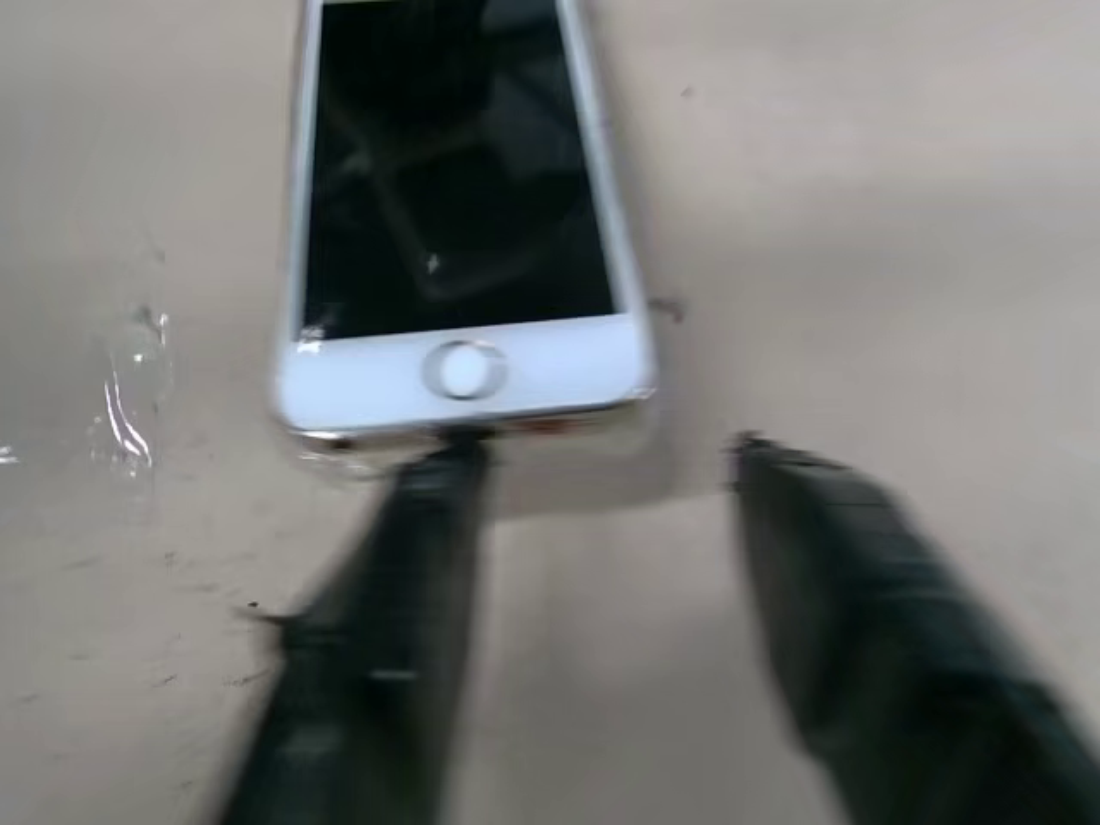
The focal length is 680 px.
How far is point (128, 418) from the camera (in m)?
0.14
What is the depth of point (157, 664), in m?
0.12
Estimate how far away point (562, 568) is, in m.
0.12
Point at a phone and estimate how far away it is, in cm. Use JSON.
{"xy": [456, 336], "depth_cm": 11.3}
